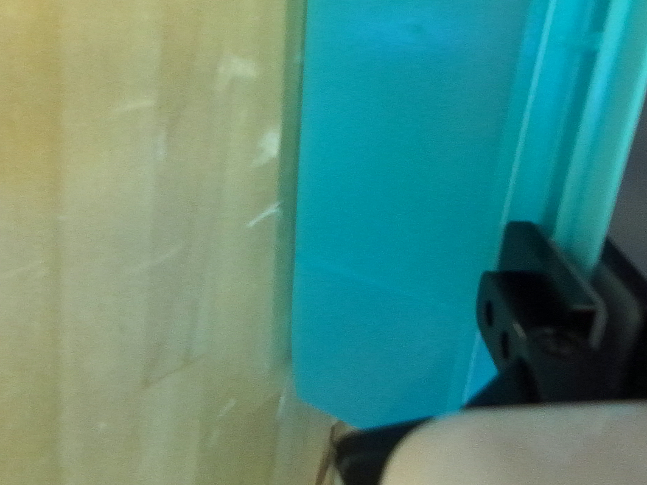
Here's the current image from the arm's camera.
In this photo, does pixel column 480, row 340 lie less than 12 inches from the point the shot was taken from? Write 1 for yes and 0 for no.
=> 1
Give me the direct distance from pixel column 524, row 399 to pixel column 249, row 476. Use inches.
=> 6.8 inches
Which is closer to where the photo was taken from, pixel column 524, row 399 or pixel column 249, row 476?
=> Pixel column 524, row 399
